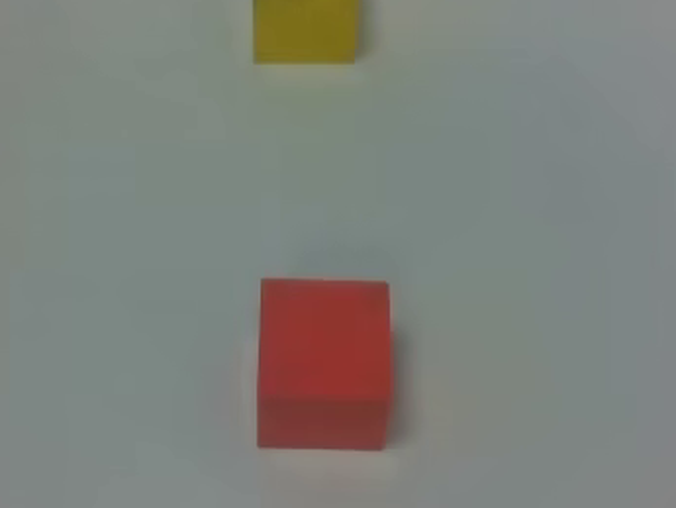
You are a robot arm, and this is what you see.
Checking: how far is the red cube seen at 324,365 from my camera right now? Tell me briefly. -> Its depth is about 36 centimeters.
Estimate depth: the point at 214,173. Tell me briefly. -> 44 centimeters or so.
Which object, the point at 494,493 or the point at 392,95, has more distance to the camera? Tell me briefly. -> I think the point at 392,95.
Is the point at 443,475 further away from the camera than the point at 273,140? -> No
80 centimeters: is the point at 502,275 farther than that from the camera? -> No
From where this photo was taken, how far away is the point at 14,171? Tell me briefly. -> It's about 44 centimeters away.
